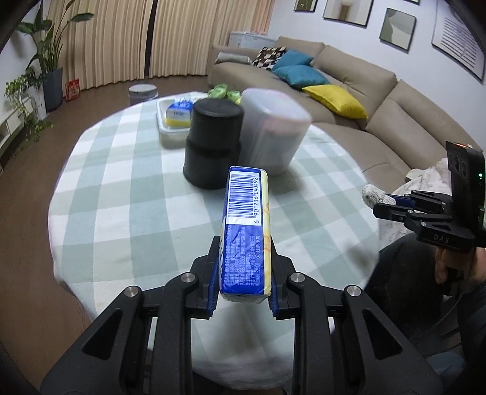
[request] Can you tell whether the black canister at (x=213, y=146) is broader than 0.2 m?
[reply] no
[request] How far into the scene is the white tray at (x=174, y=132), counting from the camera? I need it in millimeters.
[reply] The depth is 313 mm.
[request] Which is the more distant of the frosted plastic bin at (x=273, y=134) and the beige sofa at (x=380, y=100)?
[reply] Looks like the beige sofa.
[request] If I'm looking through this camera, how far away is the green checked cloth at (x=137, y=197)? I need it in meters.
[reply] The camera is 0.237 m from the green checked cloth at (x=137, y=197).
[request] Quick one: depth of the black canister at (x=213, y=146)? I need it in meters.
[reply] Approximately 0.230 m.
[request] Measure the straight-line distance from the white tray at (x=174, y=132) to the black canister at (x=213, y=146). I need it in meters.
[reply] approx 0.130 m
